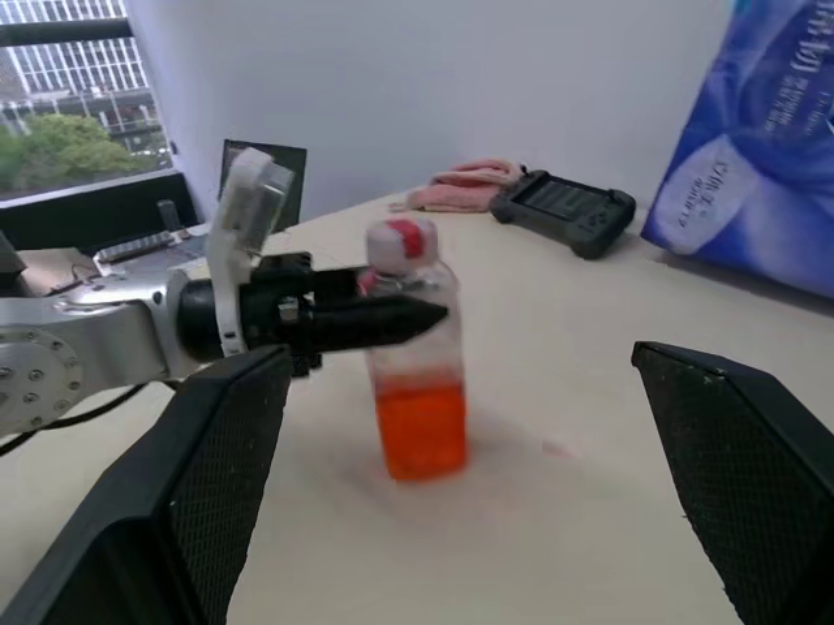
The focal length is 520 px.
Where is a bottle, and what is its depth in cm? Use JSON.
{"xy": [418, 374], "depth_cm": 28.0}
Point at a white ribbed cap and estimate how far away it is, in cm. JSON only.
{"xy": [400, 244], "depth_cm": 25.6}
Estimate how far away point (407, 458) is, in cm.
31.4
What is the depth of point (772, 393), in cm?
7.2
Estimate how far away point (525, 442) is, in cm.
34.7
